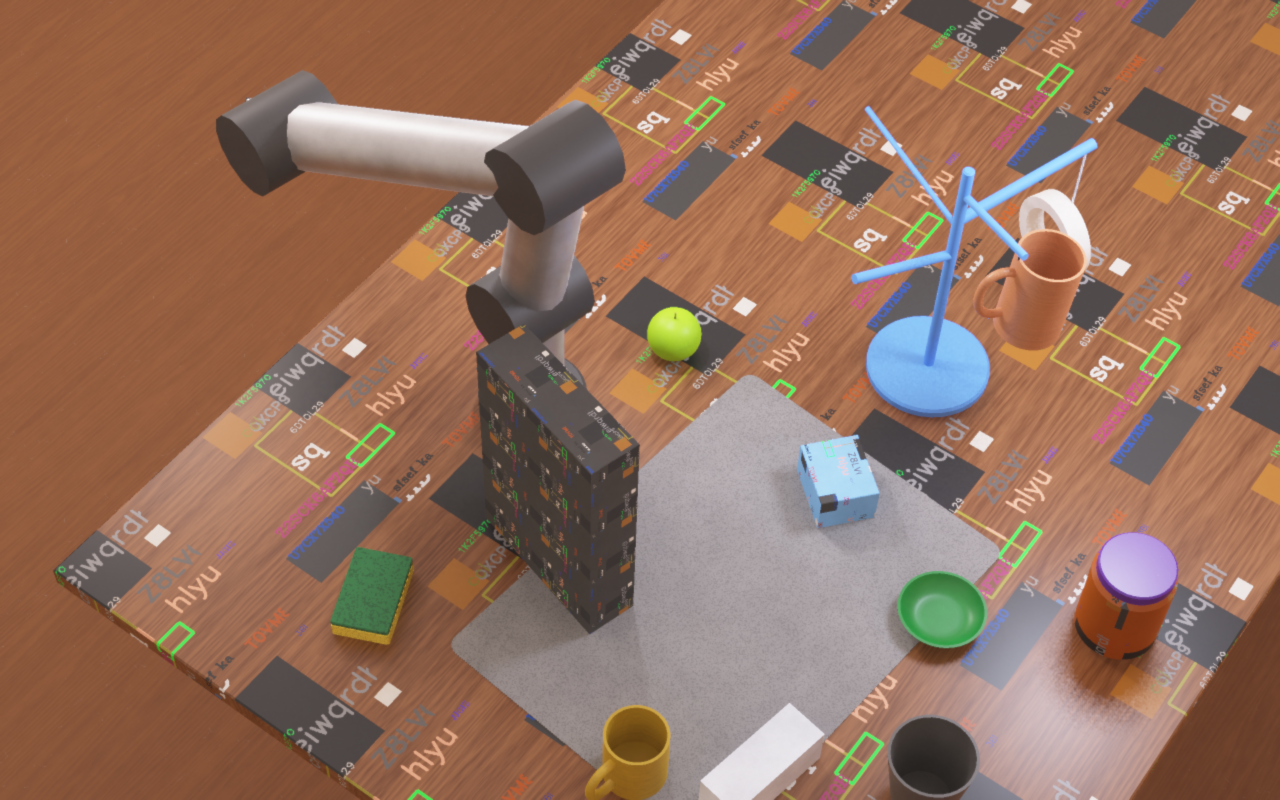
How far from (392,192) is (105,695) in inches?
39.18

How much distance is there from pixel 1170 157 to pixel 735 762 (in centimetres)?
106.3

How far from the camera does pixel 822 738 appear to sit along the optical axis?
2188mm

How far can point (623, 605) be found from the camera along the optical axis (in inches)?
91.01

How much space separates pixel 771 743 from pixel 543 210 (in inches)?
22.96

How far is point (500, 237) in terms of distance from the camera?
264.3 cm

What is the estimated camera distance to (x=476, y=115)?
3.651 metres

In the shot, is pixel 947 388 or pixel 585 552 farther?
pixel 947 388

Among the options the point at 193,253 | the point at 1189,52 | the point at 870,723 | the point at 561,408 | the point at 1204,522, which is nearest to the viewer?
the point at 561,408

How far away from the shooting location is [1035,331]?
2289mm

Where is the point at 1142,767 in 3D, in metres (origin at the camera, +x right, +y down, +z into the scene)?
(0.518, 0.379, 2.228)

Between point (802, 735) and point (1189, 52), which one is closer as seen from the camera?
point (802, 735)

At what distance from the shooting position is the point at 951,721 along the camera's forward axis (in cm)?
215.0

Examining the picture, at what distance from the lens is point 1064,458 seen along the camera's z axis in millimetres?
2462

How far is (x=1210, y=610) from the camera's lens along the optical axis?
2.345m

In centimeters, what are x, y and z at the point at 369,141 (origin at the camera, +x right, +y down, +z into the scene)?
(-27.2, -26.0, 217.1)

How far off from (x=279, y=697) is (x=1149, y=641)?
916 millimetres
